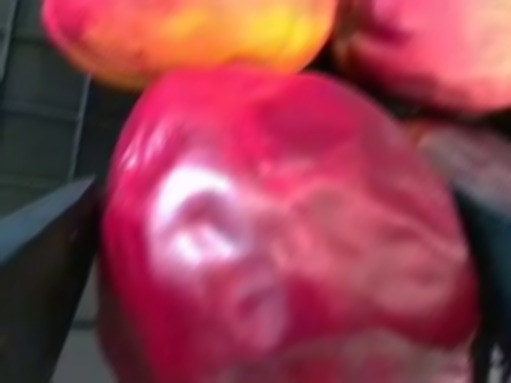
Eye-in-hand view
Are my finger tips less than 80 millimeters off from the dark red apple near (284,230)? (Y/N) Y
